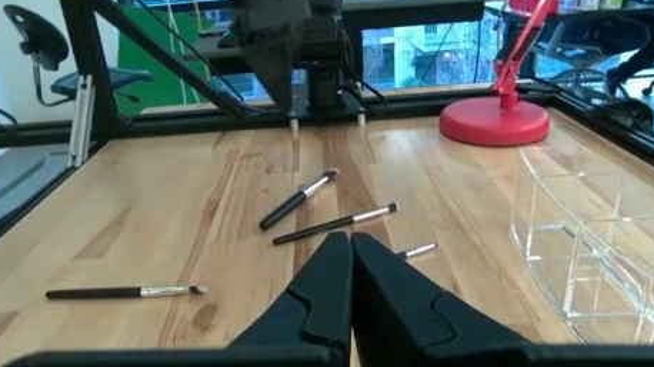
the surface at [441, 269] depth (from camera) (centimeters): 38.9
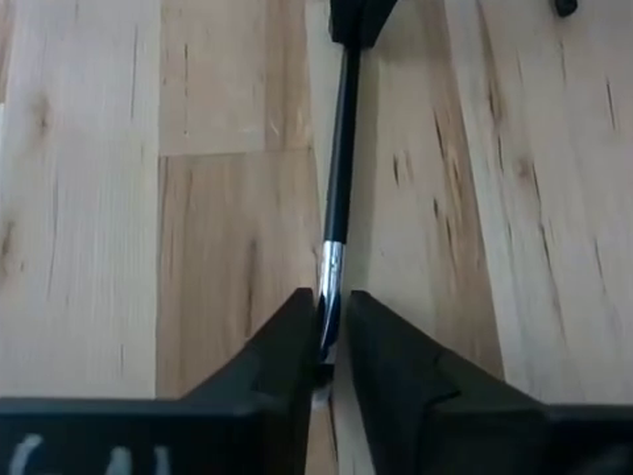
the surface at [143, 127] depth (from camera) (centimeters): 9.3
